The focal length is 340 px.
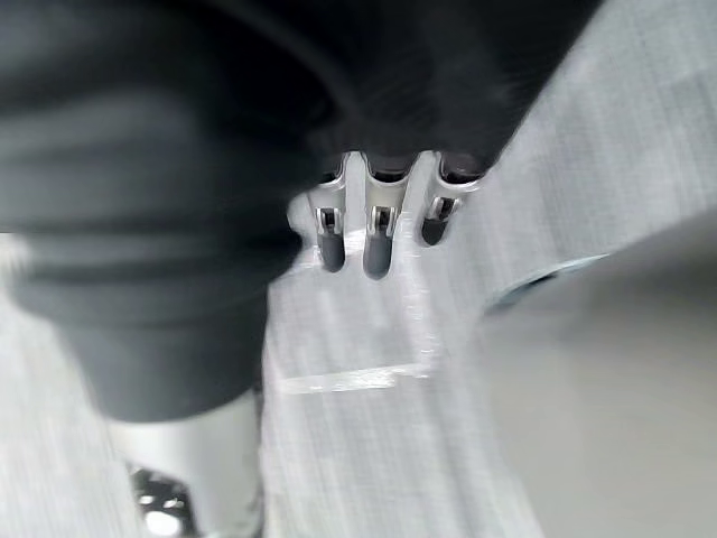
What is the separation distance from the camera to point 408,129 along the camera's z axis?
2.85 inches

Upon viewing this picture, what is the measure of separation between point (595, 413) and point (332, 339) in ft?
1.681

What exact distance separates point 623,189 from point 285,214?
0.480 m

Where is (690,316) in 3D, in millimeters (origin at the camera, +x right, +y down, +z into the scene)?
(114, 11, 111)

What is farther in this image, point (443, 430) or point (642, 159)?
point (443, 430)

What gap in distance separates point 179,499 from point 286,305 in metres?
0.619

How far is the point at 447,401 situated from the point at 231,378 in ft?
1.721

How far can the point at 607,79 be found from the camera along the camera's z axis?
390 mm

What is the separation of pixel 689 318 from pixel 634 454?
0.053 metres

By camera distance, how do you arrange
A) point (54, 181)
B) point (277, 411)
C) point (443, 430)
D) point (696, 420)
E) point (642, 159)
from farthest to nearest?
point (277, 411)
point (443, 430)
point (642, 159)
point (696, 420)
point (54, 181)

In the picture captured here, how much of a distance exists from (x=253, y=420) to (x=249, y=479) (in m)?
0.012

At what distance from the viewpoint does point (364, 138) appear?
0.237ft

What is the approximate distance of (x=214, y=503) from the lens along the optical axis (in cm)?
6.2

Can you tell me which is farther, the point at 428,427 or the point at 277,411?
the point at 277,411

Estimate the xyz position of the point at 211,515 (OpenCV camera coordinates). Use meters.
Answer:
(-0.025, 0.042, 0.062)

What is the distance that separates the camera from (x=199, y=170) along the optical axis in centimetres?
4.6

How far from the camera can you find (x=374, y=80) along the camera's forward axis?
59 millimetres

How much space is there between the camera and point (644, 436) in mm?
120

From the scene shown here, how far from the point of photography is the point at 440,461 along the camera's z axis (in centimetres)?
54.4

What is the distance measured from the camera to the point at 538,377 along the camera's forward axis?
5.76 inches

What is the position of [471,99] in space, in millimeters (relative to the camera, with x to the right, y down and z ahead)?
(24, -37, 68)

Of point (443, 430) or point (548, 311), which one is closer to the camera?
point (548, 311)

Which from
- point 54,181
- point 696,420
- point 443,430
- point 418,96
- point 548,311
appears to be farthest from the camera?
point 443,430
